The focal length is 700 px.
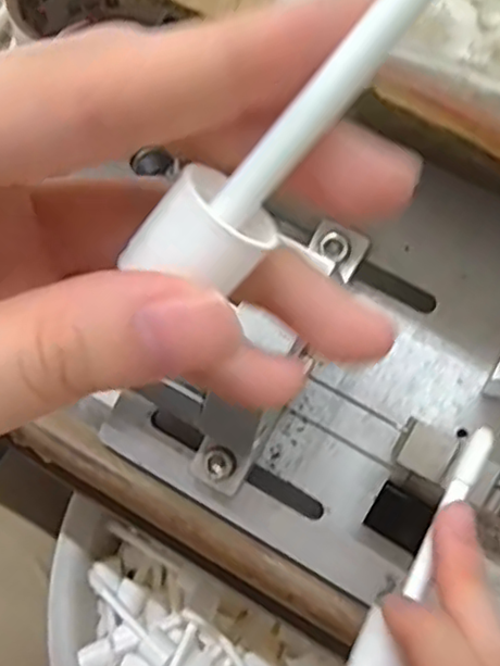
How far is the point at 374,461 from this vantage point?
0.27 meters

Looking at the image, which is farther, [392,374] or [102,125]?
[392,374]

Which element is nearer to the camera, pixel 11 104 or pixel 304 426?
pixel 11 104

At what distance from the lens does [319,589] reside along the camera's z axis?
10.63 inches

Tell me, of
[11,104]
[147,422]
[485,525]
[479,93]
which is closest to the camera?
[11,104]

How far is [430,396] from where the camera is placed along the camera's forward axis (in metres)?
0.26

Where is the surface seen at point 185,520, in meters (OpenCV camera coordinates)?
(-0.025, 0.074, 0.280)

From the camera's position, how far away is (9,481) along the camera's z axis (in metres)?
0.54

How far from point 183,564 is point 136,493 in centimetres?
18.7

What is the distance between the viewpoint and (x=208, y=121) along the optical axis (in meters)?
0.10

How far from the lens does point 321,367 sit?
271 mm

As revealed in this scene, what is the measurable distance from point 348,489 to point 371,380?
42mm

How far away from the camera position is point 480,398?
0.854ft

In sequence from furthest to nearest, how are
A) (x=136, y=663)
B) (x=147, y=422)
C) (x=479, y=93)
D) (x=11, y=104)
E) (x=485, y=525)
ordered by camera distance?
(x=136, y=663), (x=147, y=422), (x=485, y=525), (x=479, y=93), (x=11, y=104)

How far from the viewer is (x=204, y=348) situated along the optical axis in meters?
0.11

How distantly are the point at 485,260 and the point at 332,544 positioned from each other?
0.12m

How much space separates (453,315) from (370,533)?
89 mm

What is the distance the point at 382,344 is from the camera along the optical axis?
0.393 feet

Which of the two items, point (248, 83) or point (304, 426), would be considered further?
point (304, 426)

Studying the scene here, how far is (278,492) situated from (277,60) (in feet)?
0.66

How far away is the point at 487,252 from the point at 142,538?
310 millimetres

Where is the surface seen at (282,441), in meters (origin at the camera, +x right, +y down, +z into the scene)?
(0.013, 0.042, 0.274)

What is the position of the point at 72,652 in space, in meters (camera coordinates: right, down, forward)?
(-0.106, 0.191, 0.428)
